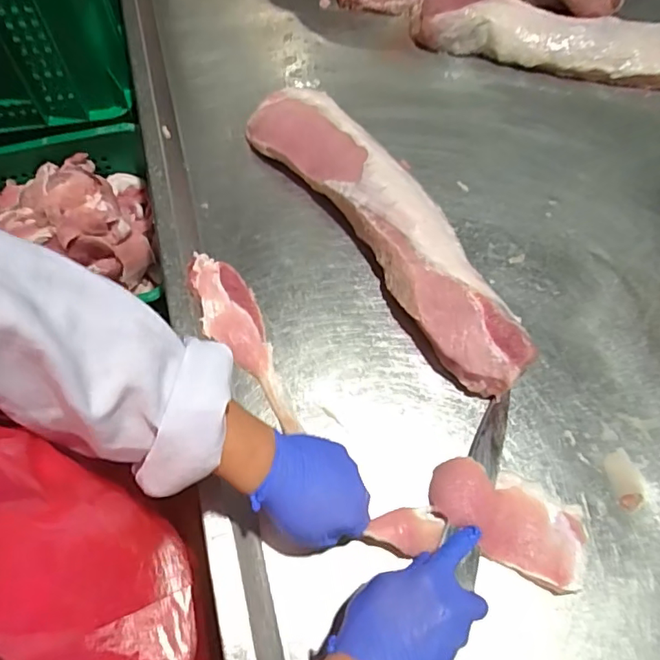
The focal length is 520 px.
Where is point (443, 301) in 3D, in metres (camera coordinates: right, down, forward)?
(0.128, -0.033, 0.586)

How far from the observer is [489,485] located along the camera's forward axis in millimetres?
522

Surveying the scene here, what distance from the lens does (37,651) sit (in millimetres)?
227

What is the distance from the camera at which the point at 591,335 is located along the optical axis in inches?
24.97

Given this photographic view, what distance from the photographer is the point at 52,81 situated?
0.783 meters

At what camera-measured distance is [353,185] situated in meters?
0.660

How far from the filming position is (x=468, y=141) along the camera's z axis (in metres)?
0.781

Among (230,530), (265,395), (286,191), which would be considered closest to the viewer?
(230,530)

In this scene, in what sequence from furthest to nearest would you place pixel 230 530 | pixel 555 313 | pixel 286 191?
pixel 286 191 → pixel 555 313 → pixel 230 530

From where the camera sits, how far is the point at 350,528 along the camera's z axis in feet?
1.470

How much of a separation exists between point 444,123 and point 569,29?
0.299m

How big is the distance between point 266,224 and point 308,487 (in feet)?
1.239

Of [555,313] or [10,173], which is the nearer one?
[555,313]

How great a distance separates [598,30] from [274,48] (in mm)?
543

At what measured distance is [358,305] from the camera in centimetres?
63.7

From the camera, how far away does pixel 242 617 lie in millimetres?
471

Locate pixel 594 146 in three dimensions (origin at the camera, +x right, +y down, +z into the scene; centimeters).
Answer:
(41.1, -28.5, 80.5)

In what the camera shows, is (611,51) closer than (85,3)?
No

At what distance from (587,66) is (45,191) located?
35.13 inches

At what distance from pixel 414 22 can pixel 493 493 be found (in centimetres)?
81.5

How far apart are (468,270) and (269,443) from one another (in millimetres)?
327

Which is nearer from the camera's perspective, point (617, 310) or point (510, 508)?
point (510, 508)

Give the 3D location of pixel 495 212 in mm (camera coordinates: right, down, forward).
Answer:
(231, -164, 722)
